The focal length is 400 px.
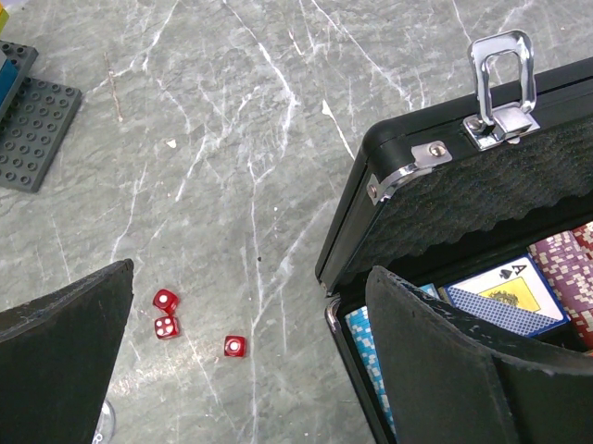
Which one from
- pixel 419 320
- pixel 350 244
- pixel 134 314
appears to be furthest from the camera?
pixel 134 314

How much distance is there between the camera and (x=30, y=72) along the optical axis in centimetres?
44.5

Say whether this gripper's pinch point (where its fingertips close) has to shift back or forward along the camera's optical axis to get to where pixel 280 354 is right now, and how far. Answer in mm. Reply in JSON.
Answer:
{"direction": "forward", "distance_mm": 211}

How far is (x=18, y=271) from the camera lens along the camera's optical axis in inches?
14.28

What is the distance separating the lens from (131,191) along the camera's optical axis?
40.3 cm

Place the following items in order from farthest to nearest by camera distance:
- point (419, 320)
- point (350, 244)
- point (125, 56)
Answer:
point (125, 56)
point (350, 244)
point (419, 320)

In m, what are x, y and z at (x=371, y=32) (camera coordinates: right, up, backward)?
(0.092, 0.236, -0.507)

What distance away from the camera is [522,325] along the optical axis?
35.5 centimetres

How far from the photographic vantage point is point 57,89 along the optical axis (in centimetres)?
41.8

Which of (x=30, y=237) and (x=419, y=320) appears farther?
(x=30, y=237)

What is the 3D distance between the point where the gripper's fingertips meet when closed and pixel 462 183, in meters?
0.144

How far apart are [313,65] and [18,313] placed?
453mm

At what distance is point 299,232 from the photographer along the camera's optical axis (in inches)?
15.88

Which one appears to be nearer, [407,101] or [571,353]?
[571,353]

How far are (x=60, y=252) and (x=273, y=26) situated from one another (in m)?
0.364

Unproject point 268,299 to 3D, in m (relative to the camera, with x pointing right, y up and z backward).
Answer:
(-0.027, -0.073, -0.376)

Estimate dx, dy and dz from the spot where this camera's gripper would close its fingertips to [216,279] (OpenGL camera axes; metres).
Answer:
(-0.059, -0.037, -0.230)

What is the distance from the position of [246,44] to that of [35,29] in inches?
10.39

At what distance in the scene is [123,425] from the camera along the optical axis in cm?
32.6

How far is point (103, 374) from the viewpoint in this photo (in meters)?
0.118

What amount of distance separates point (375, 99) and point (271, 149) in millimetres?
138

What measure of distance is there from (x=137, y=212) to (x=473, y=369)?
37.7 centimetres

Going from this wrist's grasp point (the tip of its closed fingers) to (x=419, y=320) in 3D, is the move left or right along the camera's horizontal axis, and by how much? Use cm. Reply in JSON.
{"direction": "right", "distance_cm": 4.8}

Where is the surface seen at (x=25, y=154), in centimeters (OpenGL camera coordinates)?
(-27.9, 7.0, -38.9)

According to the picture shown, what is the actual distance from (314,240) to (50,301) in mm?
315

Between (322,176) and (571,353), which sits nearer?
(571,353)

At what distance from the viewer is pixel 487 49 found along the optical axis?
15.4cm
